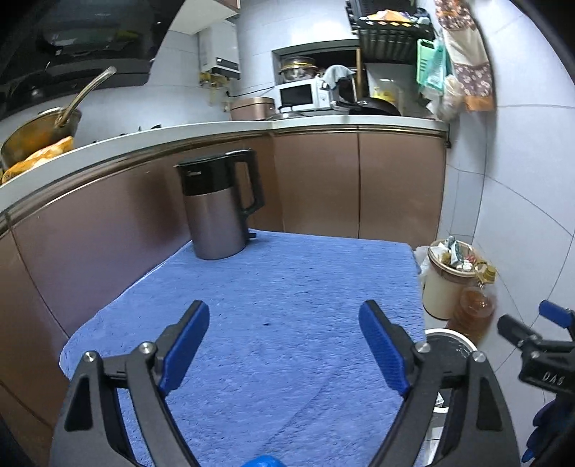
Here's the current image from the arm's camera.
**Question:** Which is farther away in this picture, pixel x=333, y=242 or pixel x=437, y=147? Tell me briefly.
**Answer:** Probably pixel x=437, y=147.

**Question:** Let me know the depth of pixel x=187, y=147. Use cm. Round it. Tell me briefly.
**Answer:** Depth: 58 cm.

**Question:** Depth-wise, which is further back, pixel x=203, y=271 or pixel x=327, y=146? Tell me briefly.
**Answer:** Pixel x=327, y=146 is the more distant one.

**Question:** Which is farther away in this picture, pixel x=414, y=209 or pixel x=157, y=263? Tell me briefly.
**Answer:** Pixel x=414, y=209, I'd say.

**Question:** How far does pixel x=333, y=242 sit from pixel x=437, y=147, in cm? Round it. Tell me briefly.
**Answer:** I'd say 82 cm.

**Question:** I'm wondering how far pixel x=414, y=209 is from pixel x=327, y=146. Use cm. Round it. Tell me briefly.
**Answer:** Just about 56 cm.

